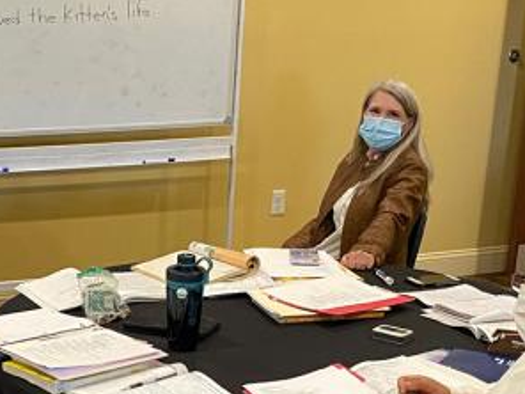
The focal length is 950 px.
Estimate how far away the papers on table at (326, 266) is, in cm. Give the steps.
Edges: (244, 251), (355, 275)
Actual size: about 28.7 cm
Size in the image = sqrt((355 - 244)^2 + (275 - 251)^2) = 114 px
Depth = focal length * actual size / size in the image = 950 * 28.7 / 114 = 239.2 cm
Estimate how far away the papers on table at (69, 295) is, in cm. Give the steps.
Edges: (21, 294), (155, 279)
Actual size: about 31.0 cm
Size in the image = sqrt((155 - 21)^2 + (294 - 279)^2) = 135 px
Depth = focal length * actual size / size in the image = 950 * 31.0 / 135 = 218.1 cm
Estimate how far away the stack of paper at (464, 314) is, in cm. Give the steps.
Edges: (411, 294), (514, 322)
Actual size: about 24.0 cm
Size in the image = sqrt((514 - 411)^2 + (322 - 294)^2) = 107 px
Depth = focal length * actual size / size in the image = 950 * 24.0 / 107 = 213.1 cm
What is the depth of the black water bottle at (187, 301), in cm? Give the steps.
Edges: (189, 251), (178, 351)
Actual size: about 19.4 cm
Size in the image = sqrt((189 - 178)^2 + (351 - 251)^2) = 101 px
Depth = focal length * actual size / size in the image = 950 * 19.4 / 101 = 182.5 cm
